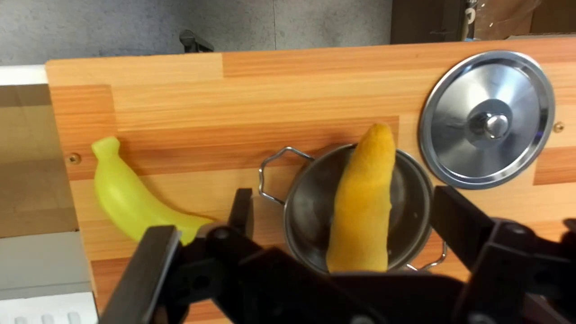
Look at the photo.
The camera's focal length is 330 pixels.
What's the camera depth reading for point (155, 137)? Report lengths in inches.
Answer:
~8.6 inches
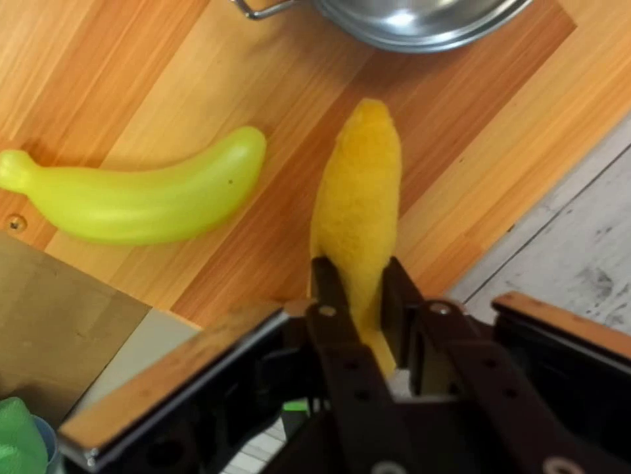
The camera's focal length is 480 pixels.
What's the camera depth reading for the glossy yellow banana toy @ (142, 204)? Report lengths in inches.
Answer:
~6.8 inches
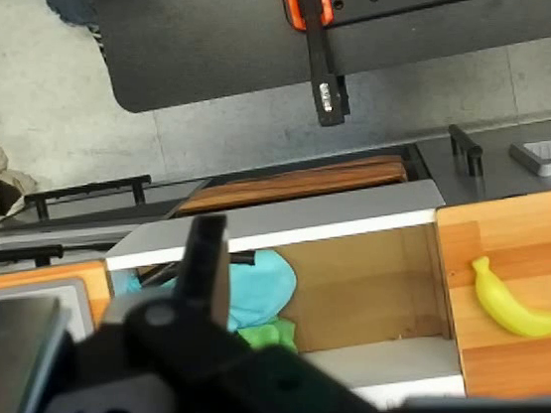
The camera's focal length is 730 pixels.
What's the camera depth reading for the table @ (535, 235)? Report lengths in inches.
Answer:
~26.2 inches
